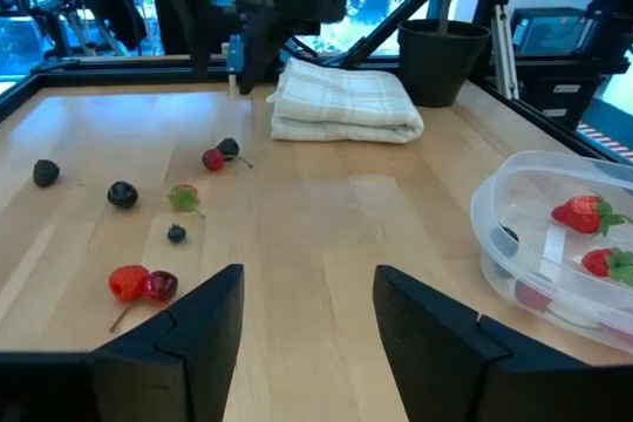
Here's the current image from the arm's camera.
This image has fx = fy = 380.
Compared with the jaws, the red strawberry at (584, 215) is off to the right.
The red strawberry at (584, 215) sits 30.3cm from the camera.
To line up with the small dark berry at (175, 235), the gripper must shift left.
